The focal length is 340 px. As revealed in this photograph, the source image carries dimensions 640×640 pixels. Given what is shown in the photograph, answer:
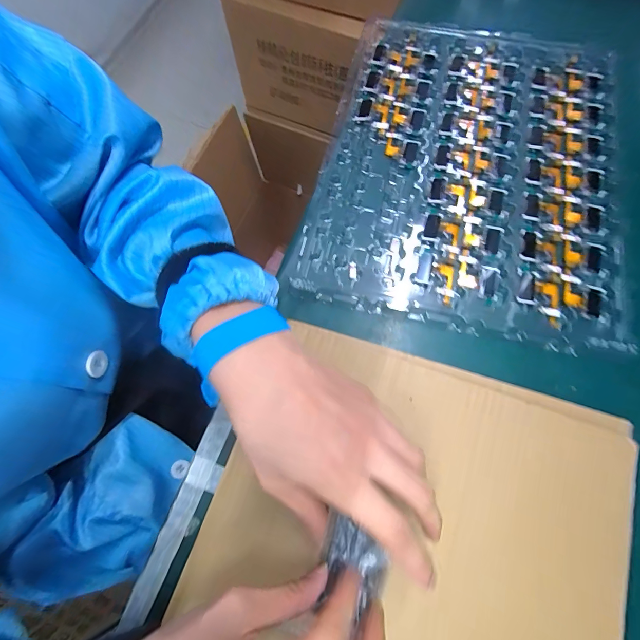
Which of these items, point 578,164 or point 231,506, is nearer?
point 231,506

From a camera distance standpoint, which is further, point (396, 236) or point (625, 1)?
point (625, 1)

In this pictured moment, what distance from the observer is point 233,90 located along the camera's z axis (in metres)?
0.896

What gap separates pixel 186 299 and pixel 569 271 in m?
0.335

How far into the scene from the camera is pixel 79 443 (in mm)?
283

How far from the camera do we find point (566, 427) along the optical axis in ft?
0.878

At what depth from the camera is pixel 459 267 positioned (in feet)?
1.049

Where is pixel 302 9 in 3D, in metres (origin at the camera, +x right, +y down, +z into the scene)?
(-0.034, -0.644, 0.700)

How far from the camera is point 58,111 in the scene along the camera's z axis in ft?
0.804

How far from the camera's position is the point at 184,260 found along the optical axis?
0.234 meters

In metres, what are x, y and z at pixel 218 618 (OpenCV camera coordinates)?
(-0.054, 0.160, 0.186)

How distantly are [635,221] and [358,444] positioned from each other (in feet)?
1.145

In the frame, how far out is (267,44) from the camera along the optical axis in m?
0.773

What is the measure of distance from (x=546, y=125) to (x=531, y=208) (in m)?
0.111

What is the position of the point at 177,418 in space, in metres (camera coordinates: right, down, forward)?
(-0.152, 0.106, 0.374)

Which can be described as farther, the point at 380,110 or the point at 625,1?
the point at 625,1

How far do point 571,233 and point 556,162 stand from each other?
0.086m

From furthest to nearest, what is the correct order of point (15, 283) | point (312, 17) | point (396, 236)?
point (312, 17)
point (396, 236)
point (15, 283)

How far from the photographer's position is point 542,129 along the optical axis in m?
0.362

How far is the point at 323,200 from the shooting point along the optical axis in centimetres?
34.7

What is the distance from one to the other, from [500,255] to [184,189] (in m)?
0.285

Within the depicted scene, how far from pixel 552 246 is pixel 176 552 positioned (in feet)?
1.386

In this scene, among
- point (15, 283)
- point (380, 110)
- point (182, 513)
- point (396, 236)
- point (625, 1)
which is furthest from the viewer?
point (625, 1)
